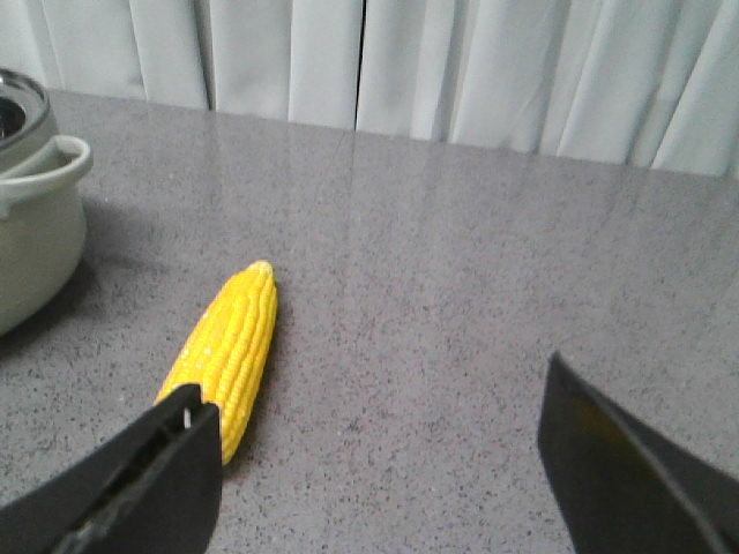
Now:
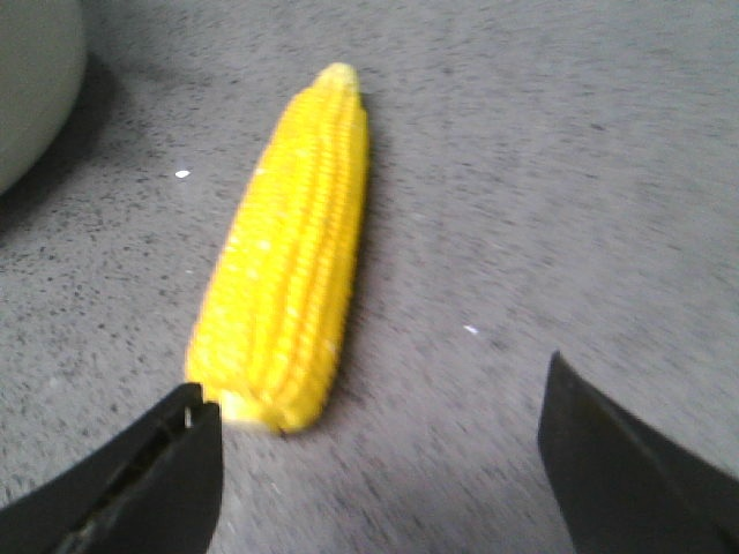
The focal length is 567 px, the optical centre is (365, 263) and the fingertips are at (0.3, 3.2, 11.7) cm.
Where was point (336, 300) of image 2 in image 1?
[249, 388]
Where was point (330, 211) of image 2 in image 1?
[251, 337]
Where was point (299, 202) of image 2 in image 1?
[232, 330]
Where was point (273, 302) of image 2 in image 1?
[211, 381]
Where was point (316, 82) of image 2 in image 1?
[247, 269]
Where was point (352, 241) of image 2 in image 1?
[263, 357]
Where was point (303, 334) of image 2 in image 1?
[228, 401]
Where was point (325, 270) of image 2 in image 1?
[244, 369]
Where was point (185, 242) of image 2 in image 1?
[140, 368]
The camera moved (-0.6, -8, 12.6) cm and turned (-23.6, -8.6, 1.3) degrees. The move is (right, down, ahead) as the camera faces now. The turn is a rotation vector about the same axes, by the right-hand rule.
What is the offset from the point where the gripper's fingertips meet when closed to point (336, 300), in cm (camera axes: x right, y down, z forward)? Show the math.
Match in image 1: (249, 388)
Lens distortion: small
Corrected for the turn = (249, 388) rotated by (23.6, 8.6, -1.3) degrees = (337, 152)
Disparity in y = 152 - 300 = -148 px
Pixels from centre = 152 - 263 = -111 px
Depth = (focal length * move down - pixels from centre * move ahead) / disparity = (567 * (-8) - (-111) * 12.6) / (-148) = (-4536 - (-1398.6)) / (-148) = -3137.4 / (-148) = 21.2 cm
Right of the camera = (x - centre x) * depth / focal length = (336 - 365) * 21.2 / 567 = -1.1 cm
Down from the camera = (y - centre y) * depth / focal length = (300 - 263) * 21.2 / 567 = 1.4 cm
Offset = (right, down, depth) - fingertips = (-1.1, 1.4, 21.2) - (0.3, 3.2, 11.7) = (-1.4, -1.8, 9.5) cm
Between the fingers? no
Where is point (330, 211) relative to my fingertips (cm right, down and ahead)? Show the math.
Match in image 1: (251, 337)
Lens distortion: small
Corrected for the turn = (251, 337) rotated by (23.6, 8.6, -1.3) degrees = (336, 101)
Disparity in y = 101 - 211 = -110 px
Pixels from centre = 101 - 263 = -162 px
Depth = (focal length * move down - pixels from centre * move ahead) / disparity = (567 * (-8) - (-162) * 12.6) / (-110) = (-4536 - (-2041.2)) / (-110) = -2494.8 / (-110) = 22.7 cm
Right of the camera = (x - centre x) * depth / focal length = (330 - 365) * 22.7 / 567 = -1.4 cm
Down from the camera = (y - centre y) * depth / focal length = (211 - 263) * 22.7 / 567 = -2.1 cm
Offset = (right, down, depth) - fingertips = (-1.4, -2.1, 22.7) - (0.3, 3.2, 11.7) = (-1.7, -5.3, 11.0) cm
Between the fingers? no
